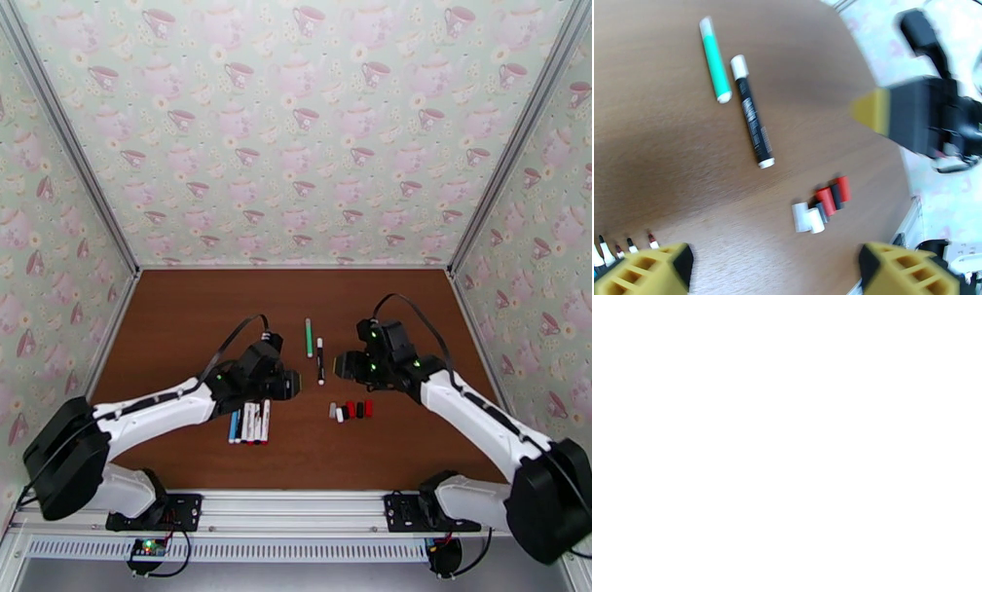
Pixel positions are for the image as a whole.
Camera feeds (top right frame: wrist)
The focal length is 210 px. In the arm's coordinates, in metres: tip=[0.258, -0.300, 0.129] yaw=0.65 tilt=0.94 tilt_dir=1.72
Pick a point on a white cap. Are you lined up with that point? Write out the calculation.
White cap: pixel (740, 67)
Spot straight below the gripper: (712, 233)
Error right in the image ≈ 0.009 m
Error up in the image ≈ 0.194 m
Image right, in the arm's axes = (cos(yaw), sin(yaw)) = (cos(0.65), sin(0.65)) = (0.796, 0.605)
Image up, in the arm's axes = (-sin(yaw), cos(yaw)) = (-0.605, 0.796)
Move = error right * image right + error up * image up = 0.009 * (0.796, 0.605) + 0.194 * (-0.605, 0.796) = (-0.110, 0.160) m
New position = tip + move = (0.258, -0.300) + (-0.110, 0.160) = (0.148, -0.140) m
Length of the move = sqrt((-0.110)^2 + 0.160^2) = 0.194 m
Lined up (within 0.02 m)? 0.194 >= 0.02, so no
